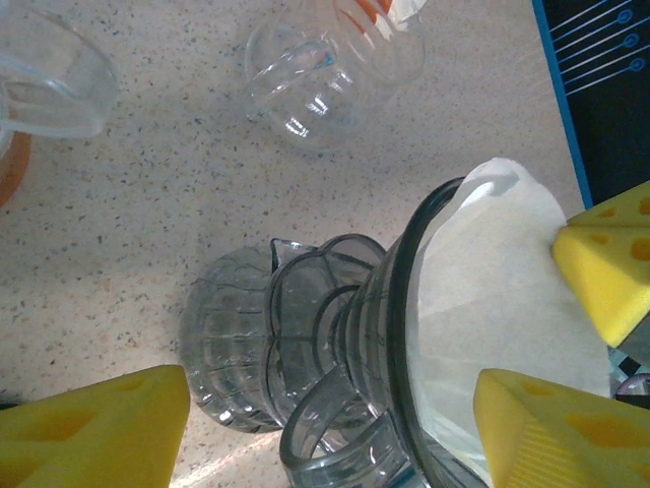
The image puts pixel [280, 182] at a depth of 28.7 cm.
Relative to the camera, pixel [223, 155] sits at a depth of 26.4 cm.
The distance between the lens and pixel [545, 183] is 53.5 cm.
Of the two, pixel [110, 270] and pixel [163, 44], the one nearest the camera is pixel [110, 270].
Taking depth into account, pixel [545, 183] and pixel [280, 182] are 41.7 cm apart.
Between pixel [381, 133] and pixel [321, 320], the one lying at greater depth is pixel [381, 133].
